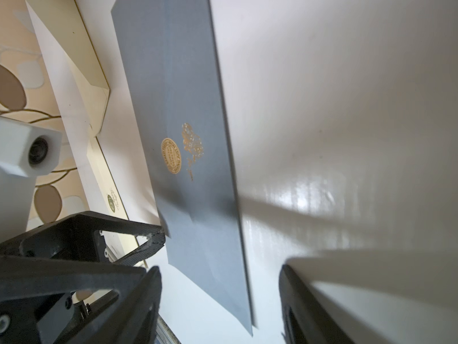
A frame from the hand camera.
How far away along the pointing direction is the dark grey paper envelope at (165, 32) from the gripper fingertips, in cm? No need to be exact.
That'd be 7 cm.
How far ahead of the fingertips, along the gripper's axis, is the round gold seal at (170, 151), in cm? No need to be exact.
Approx. 7 cm.
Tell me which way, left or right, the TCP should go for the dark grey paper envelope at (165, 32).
Left, judging by the image.
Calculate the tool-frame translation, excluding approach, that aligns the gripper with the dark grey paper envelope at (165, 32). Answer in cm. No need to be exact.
Move the gripper 3 cm to the left and 10 cm up.
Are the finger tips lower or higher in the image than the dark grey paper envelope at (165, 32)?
The finger tips are lower in the image.
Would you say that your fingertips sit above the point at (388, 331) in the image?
Yes.
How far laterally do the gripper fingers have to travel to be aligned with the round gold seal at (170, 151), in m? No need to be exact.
Roughly 0.04 m to the left.
